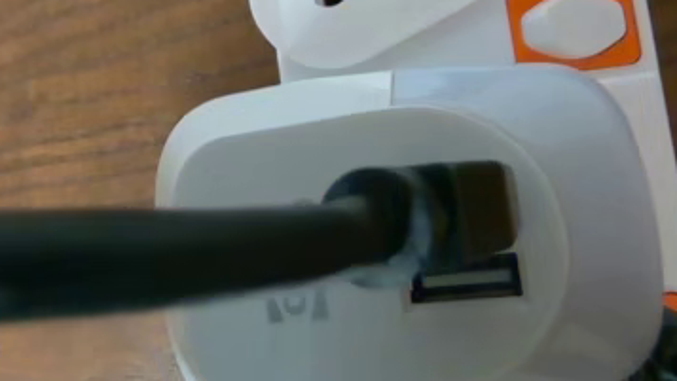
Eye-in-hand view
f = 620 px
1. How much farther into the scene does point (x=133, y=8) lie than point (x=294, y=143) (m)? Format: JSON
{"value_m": 0.070}
